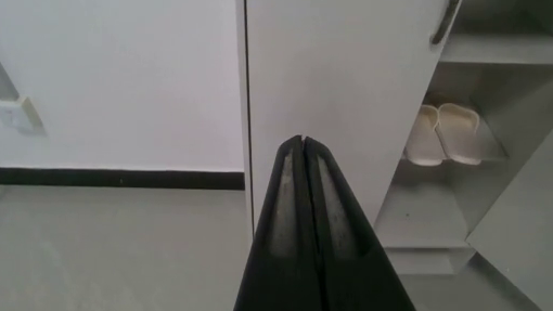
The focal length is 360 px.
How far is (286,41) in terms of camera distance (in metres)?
0.43

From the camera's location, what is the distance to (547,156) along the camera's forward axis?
59.4 centimetres

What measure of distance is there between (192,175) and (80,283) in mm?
387

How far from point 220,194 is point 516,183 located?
0.73 m

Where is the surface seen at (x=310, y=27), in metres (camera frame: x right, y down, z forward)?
(0.040, -0.150, 0.421)

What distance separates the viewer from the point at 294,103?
1.633 feet

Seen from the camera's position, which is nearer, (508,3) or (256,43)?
(256,43)

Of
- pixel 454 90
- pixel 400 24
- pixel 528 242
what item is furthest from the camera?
pixel 454 90

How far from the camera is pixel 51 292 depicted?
842mm

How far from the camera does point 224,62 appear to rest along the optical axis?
2.558ft

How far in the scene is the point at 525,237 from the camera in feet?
2.21

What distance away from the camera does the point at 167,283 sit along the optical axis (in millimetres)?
865

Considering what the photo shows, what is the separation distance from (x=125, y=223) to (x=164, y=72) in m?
0.45

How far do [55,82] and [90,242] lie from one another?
41.4cm

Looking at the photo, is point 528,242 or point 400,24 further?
point 528,242

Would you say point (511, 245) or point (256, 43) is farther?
point (511, 245)

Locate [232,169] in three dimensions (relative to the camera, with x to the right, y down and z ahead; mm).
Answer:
(-126, 40, 1019)

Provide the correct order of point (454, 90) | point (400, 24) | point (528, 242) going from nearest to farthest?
point (400, 24) → point (528, 242) → point (454, 90)

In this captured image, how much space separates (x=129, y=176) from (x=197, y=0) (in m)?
0.56

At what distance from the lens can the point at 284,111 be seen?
0.51 meters

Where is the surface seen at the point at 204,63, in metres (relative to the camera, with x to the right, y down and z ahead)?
(-0.158, -0.201, 0.781)

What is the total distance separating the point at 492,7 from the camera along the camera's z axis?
69.4 centimetres

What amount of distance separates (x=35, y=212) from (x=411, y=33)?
1059 mm
